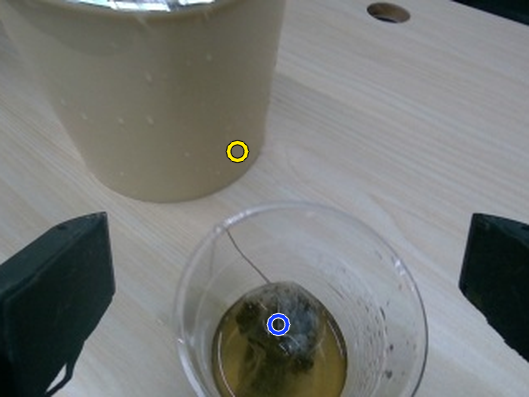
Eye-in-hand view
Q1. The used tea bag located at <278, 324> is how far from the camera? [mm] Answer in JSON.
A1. {"estimate_mm": 151}

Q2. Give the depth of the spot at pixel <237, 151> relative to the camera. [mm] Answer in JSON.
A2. {"estimate_mm": 222}

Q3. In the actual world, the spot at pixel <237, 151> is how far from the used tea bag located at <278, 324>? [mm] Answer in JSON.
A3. {"estimate_mm": 111}

